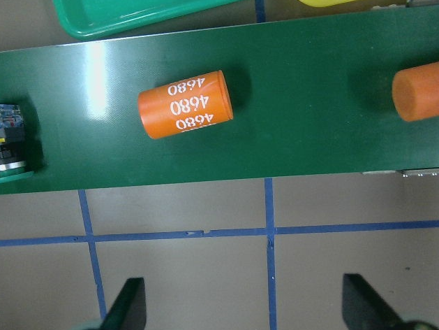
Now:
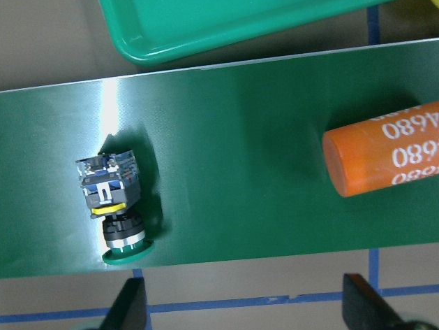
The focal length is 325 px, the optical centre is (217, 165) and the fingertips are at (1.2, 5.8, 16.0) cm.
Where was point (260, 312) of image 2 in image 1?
[182, 244]
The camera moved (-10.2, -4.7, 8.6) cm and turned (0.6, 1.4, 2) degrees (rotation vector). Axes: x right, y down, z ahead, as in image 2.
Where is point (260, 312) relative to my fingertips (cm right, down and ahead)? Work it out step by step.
Same point in image 1: (182, 244)
Lens distortion: small
Without the rotation = (182, 244) rotated by (-0.6, -1.4, -2) degrees = (177, 249)
Parallax in x = 177 - 260 = -83 px
Pixels from centre = 177 - 217 = -40 px
Depth = (focal length * move right - pixels from centre * move ahead) / parallax = (325 * (-10.2) - (-40) * 8.6) / (-83) = (-3315 - (-344)) / (-83) = -2971 / (-83) = 35.8 cm
Right of the camera = (x - centre x) * depth / focal length = (260 - 217) * 35.8 / 325 = 4.7 cm
Down from the camera = (y - centre y) * depth / focal length = (312 - 165) * 35.8 / 325 = 16.2 cm
From the fingertips = (right, down, depth) - fingertips = (4.7, 16.2, 35.8) - (1.2, 5.8, 16.0) = (3.5, 10.4, 19.8) cm
Would the fingertips close on that exact spot? no
